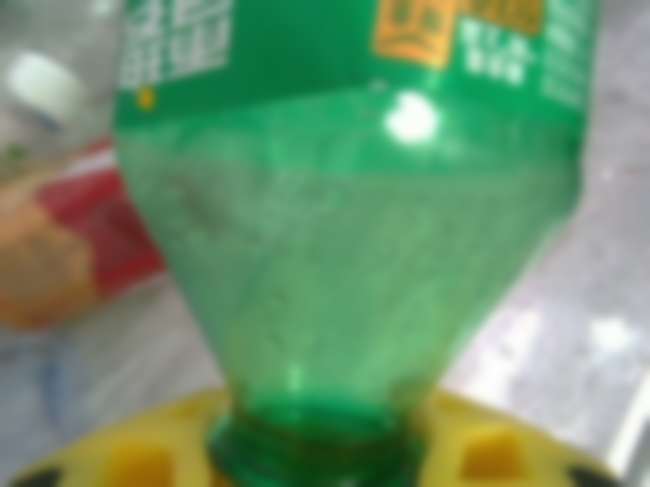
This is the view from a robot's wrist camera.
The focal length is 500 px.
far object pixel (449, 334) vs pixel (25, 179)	Pixel (25, 179).
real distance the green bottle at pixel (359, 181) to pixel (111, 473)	2 in.
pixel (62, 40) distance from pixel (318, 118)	8 in.
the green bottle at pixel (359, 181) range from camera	2 in.
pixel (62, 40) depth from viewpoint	8 in.
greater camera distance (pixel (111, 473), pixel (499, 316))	Pixel (499, 316).
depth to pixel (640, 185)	10 in.
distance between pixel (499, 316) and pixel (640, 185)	4 in.
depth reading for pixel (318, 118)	2 in.
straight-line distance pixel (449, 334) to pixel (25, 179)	7 in.
